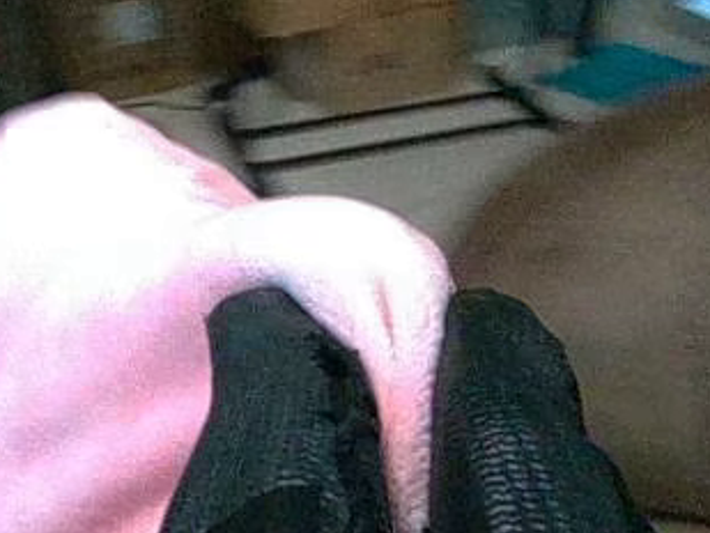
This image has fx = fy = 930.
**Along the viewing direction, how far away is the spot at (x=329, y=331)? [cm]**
About 7.9 cm.

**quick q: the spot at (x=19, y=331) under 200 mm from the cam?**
Yes.

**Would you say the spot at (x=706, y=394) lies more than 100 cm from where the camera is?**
No.

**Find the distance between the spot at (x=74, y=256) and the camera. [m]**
About 0.145 m.

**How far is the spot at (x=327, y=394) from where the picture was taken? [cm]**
About 7.1 cm.

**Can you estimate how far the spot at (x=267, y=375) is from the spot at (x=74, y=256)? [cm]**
About 8.2 cm.

